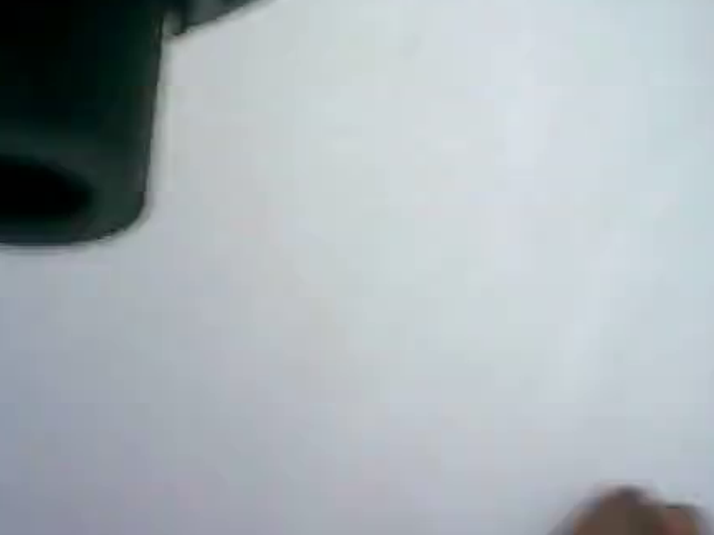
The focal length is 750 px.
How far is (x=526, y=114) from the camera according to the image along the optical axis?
0.700 ft

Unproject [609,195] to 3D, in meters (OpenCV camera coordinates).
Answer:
(0.070, -0.020, 0.212)

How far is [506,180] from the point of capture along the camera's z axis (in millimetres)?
216

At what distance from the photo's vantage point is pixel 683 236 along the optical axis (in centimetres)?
21.1

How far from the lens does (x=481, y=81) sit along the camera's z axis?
214 millimetres

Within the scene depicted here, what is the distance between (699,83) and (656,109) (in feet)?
0.041

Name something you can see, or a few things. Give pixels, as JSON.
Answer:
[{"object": "black sleeve", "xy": [7, 96]}]

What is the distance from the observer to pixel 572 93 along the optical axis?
211 millimetres

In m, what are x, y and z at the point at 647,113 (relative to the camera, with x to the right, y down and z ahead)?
(0.079, -0.042, 0.208)

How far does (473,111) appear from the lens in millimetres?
216

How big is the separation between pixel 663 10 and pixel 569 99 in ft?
0.109

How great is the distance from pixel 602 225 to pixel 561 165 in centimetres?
2.0

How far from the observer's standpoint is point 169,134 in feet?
0.759

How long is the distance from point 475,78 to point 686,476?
12.6cm

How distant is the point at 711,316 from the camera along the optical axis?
0.695 ft
